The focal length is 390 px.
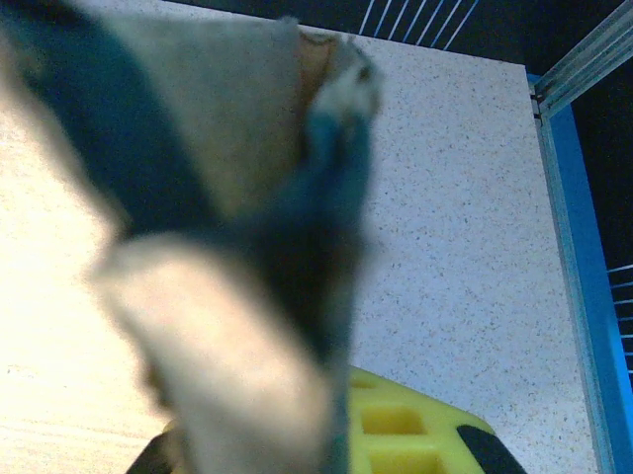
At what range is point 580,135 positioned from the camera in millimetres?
492

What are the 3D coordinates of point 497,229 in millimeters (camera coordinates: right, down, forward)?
(195, -12, 420)

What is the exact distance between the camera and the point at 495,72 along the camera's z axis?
1.596 ft

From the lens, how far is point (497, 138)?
0.46 metres

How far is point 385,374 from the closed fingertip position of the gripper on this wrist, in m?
0.28

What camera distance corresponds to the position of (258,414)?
0.07m

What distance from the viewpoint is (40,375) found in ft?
0.96

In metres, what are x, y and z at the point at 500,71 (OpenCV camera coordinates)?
(0.233, -0.217, 0.490)

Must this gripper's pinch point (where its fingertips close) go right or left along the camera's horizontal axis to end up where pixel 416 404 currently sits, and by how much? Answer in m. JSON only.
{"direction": "right", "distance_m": 0.017}

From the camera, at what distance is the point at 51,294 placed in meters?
0.31

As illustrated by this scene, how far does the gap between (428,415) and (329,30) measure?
1.553 feet

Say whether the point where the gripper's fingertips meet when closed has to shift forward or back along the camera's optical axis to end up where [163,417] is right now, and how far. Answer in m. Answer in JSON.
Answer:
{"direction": "forward", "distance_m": 0.210}

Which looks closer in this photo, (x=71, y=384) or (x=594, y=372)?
(x=71, y=384)

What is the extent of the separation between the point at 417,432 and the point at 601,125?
0.54 m

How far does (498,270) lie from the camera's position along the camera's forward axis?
406mm

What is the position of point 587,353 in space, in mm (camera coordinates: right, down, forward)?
(290, 121, 413)

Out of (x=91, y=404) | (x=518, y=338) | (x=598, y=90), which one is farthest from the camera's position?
(x=598, y=90)

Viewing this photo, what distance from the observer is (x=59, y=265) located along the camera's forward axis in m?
0.32

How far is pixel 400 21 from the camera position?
44.0 cm

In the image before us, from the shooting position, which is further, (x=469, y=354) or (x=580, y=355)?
(x=580, y=355)

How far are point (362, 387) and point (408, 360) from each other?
0.30 metres

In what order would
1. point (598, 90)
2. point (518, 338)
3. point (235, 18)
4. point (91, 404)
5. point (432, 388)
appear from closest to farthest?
point (91, 404) < point (432, 388) < point (518, 338) < point (235, 18) < point (598, 90)

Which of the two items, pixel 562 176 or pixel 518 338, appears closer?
pixel 518 338

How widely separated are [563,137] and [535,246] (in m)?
0.17

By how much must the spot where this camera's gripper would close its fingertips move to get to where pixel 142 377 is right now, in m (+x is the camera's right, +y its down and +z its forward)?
(-0.142, 0.075, 0.215)

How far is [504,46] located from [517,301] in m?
0.31

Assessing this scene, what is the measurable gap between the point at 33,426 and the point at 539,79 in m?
0.66
